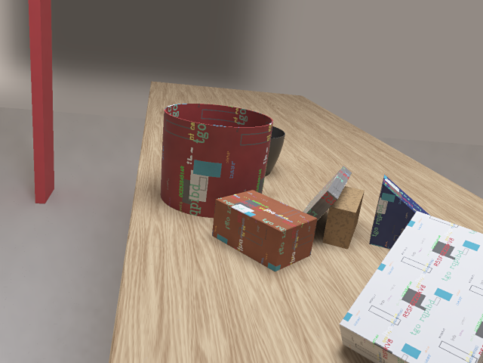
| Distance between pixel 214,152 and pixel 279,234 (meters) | 0.159 metres |
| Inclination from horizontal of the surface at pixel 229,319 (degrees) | 0° |
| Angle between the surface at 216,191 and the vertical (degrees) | 1° |
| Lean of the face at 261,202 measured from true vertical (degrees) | 90° |
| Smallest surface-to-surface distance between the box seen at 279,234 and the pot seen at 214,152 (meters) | 0.024 metres |
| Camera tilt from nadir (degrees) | 71° |
